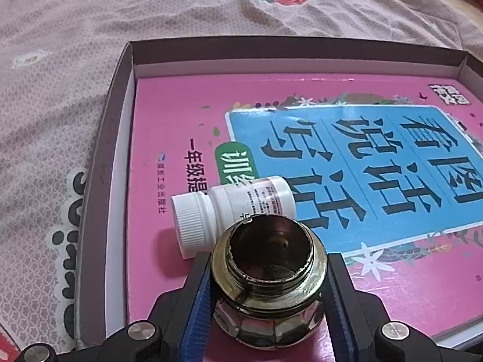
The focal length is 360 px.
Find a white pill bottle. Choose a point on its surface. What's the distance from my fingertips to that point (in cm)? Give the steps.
Where the fingertips would meet: pixel (272, 264), depth: about 13.1 cm
White pill bottle: pixel (202, 216), depth: about 13.1 cm
Ahead = object depth - fingertip depth = 13.1 - 13.1 = 0.0 cm
Right of the fingertips: about -2.6 cm
Down from the fingertips: about -1.8 cm
Distance = sqrt(ahead^2 + right^2 + down^2) = sqrt(0.0^2 + (-2.6)^2 + (-1.8)^2) = 3.2 cm
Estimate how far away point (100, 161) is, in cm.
14.3
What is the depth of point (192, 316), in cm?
8.6
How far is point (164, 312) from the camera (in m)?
0.09
